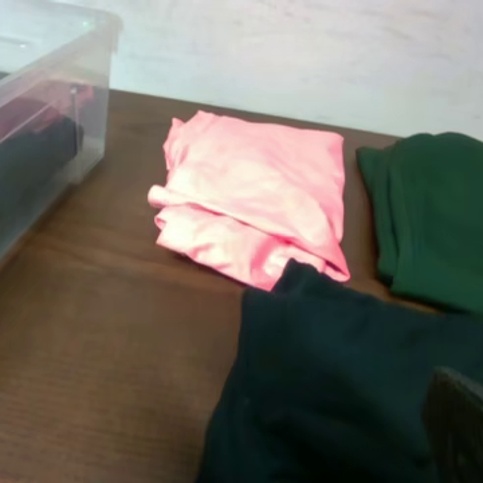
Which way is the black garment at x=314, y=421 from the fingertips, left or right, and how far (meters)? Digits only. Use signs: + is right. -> 0.054
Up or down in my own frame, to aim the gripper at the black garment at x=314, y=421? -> down
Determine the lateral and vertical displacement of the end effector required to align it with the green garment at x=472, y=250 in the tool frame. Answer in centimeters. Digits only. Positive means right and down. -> [20.6, 7.7]
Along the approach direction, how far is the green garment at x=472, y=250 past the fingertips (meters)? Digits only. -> 0.235
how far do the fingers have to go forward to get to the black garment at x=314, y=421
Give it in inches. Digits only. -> 3.6
